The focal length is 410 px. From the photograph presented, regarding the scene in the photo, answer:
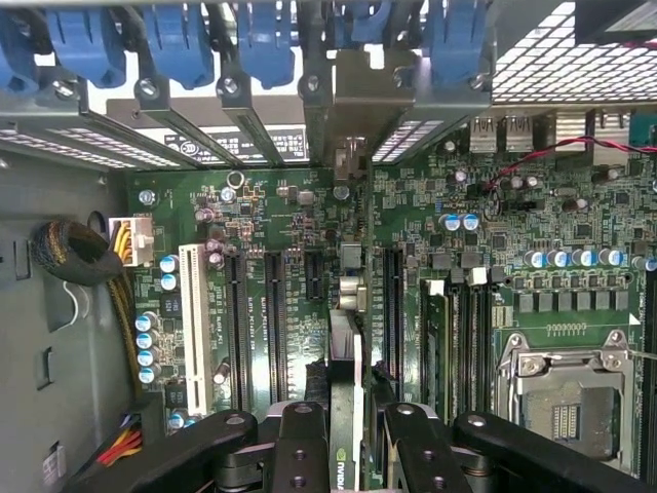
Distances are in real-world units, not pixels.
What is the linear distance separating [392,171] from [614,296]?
0.13 meters

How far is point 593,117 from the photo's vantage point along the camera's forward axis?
0.586 ft

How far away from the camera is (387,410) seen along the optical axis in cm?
10.5

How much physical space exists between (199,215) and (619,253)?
0.705ft

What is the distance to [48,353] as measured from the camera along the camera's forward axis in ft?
0.51

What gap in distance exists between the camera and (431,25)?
8.7 centimetres

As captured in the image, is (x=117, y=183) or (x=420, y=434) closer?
(x=420, y=434)

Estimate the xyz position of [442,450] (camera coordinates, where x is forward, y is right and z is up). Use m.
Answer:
(0.084, 0.024, -0.042)

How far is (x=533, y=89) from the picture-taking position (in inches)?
6.07

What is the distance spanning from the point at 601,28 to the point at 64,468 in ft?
0.73

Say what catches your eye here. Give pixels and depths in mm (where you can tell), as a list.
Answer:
- CPU socket (565, 394): 218 mm
- gpu (348, 359)

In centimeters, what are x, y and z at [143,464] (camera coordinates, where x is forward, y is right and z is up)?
(8.2, -3.8, -4.4)

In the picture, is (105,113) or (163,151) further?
(163,151)

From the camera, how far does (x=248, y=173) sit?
20.8 cm

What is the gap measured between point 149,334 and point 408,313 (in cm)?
13.5

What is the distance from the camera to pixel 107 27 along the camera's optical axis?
87mm

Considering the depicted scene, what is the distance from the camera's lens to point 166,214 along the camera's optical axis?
8.20 inches

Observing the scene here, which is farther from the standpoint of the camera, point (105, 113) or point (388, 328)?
point (388, 328)
